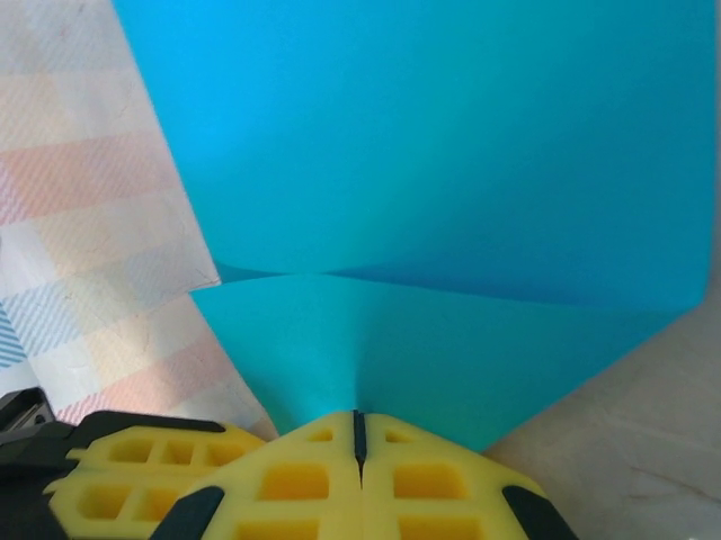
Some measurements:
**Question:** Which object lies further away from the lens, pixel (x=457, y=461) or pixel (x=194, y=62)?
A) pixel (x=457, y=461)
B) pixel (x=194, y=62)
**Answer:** B

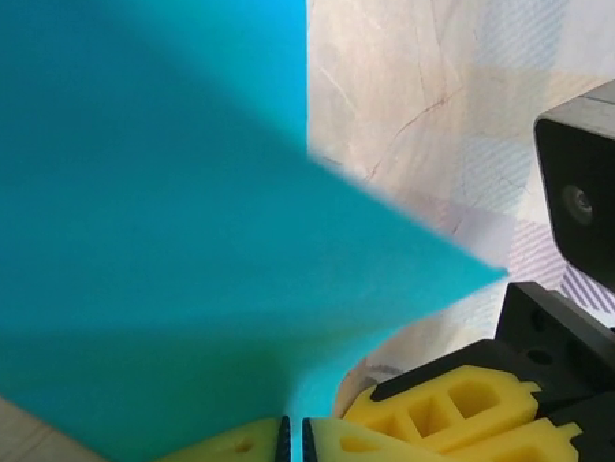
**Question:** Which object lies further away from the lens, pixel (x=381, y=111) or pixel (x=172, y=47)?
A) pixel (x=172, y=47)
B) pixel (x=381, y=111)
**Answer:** B

